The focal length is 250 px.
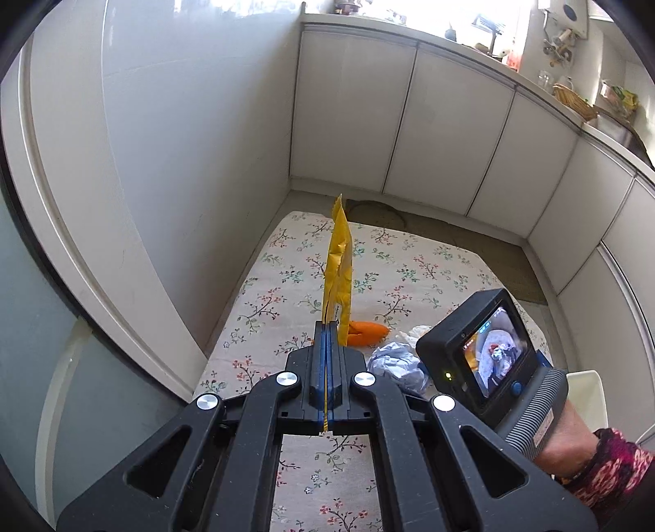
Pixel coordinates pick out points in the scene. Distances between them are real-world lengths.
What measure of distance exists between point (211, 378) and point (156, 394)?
7.9cm

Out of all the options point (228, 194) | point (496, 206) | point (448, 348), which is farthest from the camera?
point (496, 206)

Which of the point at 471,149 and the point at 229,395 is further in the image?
the point at 471,149

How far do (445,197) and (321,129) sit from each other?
573 millimetres

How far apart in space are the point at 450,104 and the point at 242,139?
27.94 inches

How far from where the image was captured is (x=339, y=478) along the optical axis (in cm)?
21.0

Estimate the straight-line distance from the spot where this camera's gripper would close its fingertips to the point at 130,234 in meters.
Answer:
0.166

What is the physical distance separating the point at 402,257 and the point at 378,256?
49 mm

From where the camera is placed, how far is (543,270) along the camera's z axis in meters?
0.844

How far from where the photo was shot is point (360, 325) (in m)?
0.337

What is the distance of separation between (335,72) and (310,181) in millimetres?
476

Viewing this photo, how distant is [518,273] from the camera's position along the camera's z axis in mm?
894

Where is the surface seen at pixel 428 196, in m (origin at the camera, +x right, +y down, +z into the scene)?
(0.420, -0.299, 0.967)

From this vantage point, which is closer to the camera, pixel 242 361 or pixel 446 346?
pixel 446 346

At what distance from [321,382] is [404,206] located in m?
1.061

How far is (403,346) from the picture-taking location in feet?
0.936

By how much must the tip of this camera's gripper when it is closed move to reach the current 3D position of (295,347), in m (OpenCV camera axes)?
(-0.043, 0.071, 0.194)

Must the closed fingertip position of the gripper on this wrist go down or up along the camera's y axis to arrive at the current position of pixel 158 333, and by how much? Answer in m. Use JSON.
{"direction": "down", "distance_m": 0.030}

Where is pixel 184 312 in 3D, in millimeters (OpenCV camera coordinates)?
(-281, 87, 432)

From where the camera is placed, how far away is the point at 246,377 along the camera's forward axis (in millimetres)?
285

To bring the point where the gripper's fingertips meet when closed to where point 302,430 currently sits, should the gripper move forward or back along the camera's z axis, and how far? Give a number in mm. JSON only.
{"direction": "back", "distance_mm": 63}

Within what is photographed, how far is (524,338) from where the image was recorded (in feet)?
0.449

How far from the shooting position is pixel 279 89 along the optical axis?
621 mm

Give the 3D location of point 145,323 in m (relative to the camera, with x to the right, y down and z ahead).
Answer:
(-0.165, 0.050, 0.181)

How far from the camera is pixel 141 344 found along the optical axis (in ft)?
0.572

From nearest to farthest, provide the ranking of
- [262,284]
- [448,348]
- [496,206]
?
[448,348], [262,284], [496,206]

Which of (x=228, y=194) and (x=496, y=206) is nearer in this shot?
(x=228, y=194)
